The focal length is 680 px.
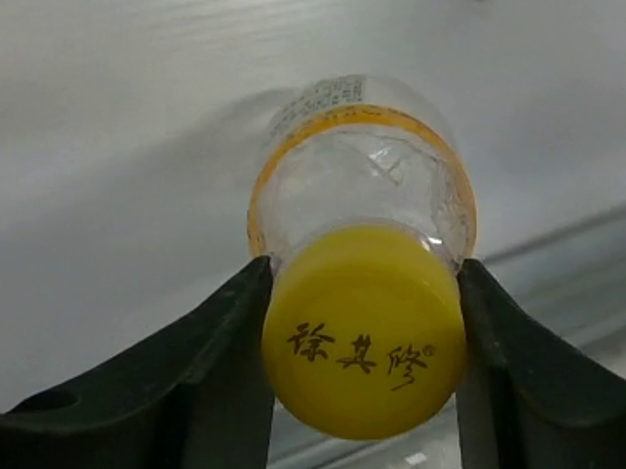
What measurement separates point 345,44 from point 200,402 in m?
0.217

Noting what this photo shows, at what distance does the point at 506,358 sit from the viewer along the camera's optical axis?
8.7 cm

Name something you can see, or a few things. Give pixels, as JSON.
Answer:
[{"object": "clear bottle", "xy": [362, 164]}]

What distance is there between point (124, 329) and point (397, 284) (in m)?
0.199

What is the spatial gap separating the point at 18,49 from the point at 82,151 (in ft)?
0.137

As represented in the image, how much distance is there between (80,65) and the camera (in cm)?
25.6

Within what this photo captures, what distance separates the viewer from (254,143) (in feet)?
0.918

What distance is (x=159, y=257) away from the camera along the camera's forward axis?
0.281 metres

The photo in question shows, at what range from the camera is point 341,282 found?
10.9cm

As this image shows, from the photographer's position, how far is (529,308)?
1.099 ft

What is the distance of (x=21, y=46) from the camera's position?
0.250 m

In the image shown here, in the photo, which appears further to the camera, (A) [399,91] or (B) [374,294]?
(A) [399,91]

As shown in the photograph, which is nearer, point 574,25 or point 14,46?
point 14,46

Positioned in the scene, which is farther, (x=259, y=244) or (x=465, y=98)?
(x=465, y=98)

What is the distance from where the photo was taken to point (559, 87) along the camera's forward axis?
0.310 meters

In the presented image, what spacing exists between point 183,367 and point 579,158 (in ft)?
0.919

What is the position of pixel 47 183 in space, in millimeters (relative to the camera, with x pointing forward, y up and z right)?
(264, 19, -98)

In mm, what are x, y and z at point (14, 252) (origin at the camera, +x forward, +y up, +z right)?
(267, -6, -110)
